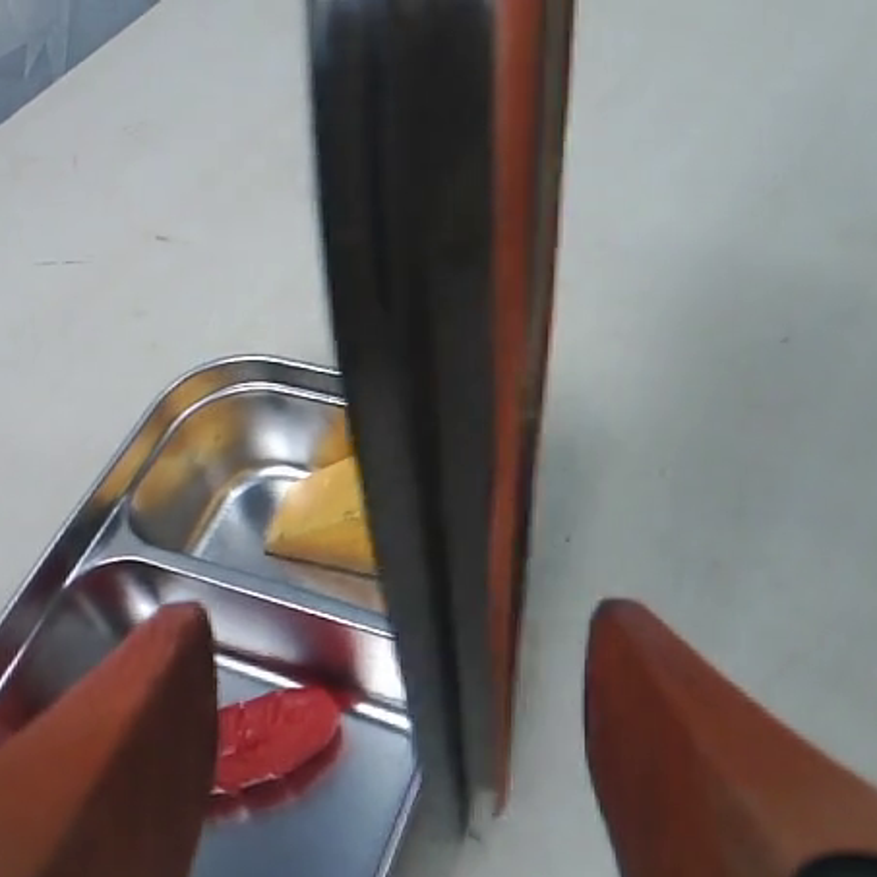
What depth does the camera see the yellow cheese at pixel (x=320, y=527) at (inches)? A rough figure will do.
14
The yellow cheese at pixel (x=320, y=527) is to the right of the end effector, true? Return a boolean.
false
